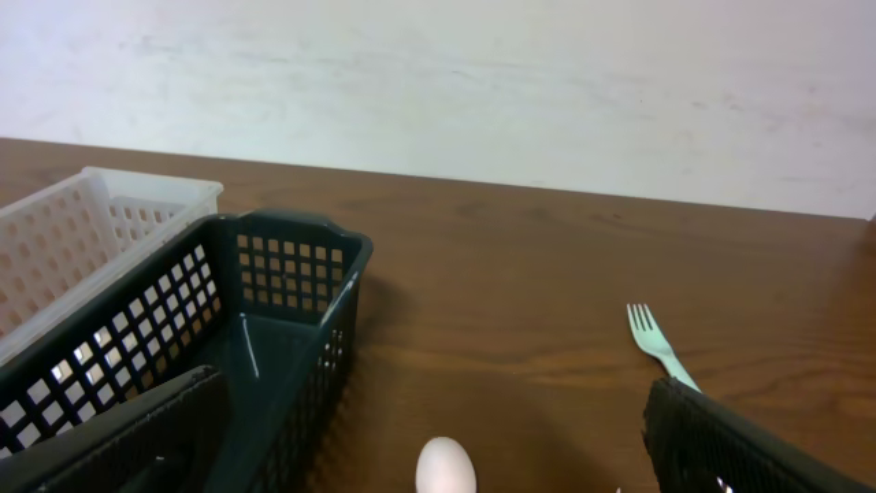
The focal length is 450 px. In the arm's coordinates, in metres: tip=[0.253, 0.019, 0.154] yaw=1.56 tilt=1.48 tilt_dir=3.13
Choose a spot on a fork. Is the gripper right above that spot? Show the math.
Fork: at (649, 337)
Going straight down, the gripper lands: below the picture
Gap right in the picture: about 0.179 m
Gap up in the picture: about 0.217 m
Picture right, in the arm's axes = (cos(yaw), sin(yaw)) = (cos(1.56), sin(1.56)) = (0.011, 1.000)
Picture up, in the arm's axes = (-sin(yaw), cos(yaw)) = (-1.000, 0.011)
Move = gap right * picture right + gap up * picture up = 0.179 * (0.011, 1.000) + 0.217 * (-1.000, 0.011) = (-0.215, 0.181) m
Goal = tip + move = (0.253, 0.019) + (-0.215, 0.181) = (0.038, 0.200) m
Distance to move = sqrt((-0.215)^2 + 0.181^2) = 0.281 m
Lined up (within 0.02 m)? 0.281 >= 0.02, so no
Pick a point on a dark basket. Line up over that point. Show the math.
Dark basket: at (236, 301)
Going straight down, the gripper lands: below the picture
Gap right in the picture: about -0.156 m
Gap up in the picture: about 0.213 m
Picture right, in the arm's axes = (cos(yaw), sin(yaw)) = (cos(1.56), sin(1.56)) = (0.011, 1.000)
Picture up, in the arm's axes = (-sin(yaw), cos(yaw)) = (-1.000, 0.011)
Move = gap right * picture right + gap up * picture up = -0.156 * (0.011, 1.000) + 0.213 * (-1.000, 0.011) = (-0.215, -0.154) m
Goal = tip + move = (0.253, 0.019) + (-0.215, -0.154) = (0.038, -0.135) m
Distance to move = sqrt((-0.215)^2 + (-0.154)^2) = 0.264 m
Already lined up (within 0.02 m)? 0.264 >= 0.02, so no
